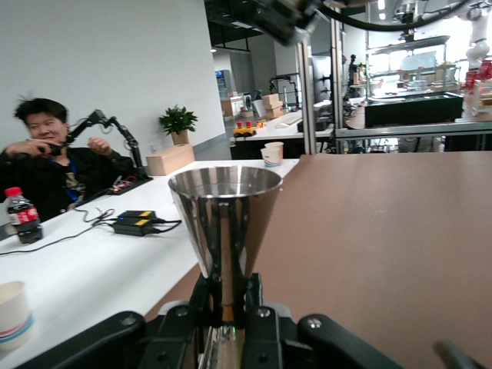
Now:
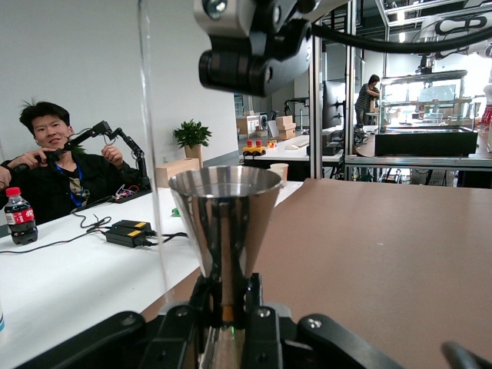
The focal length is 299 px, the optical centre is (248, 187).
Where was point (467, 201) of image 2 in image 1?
[458, 165]
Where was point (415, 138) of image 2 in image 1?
[403, 107]
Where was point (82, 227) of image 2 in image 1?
[86, 221]
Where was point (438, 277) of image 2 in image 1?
[440, 237]
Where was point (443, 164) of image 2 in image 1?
[431, 131]
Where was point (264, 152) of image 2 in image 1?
[254, 132]
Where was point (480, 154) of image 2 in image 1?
[465, 118]
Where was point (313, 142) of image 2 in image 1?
[306, 119]
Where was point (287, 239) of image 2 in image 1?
[292, 215]
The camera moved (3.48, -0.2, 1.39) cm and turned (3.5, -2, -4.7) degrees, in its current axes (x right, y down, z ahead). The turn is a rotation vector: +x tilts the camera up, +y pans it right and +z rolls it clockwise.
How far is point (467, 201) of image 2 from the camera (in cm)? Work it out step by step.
In image 1: (458, 165)
Lens distortion: small
With the camera's turn undone = (458, 165) rotated by (-3.5, 2, 4.7) degrees = (474, 201)
Parallax in x = 474 - 467 = 7 px, too small to triangulate
Estimated depth ≈ 88.7 cm
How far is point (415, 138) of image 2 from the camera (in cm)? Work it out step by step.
In image 1: (403, 107)
Lens distortion: small
With the camera's turn undone = (403, 107) rotated by (-3.5, 2, 4.7) degrees = (420, 138)
Parallax in x = 420 - 415 = 5 px, too small to triangulate
Estimated depth ≈ 160.4 cm
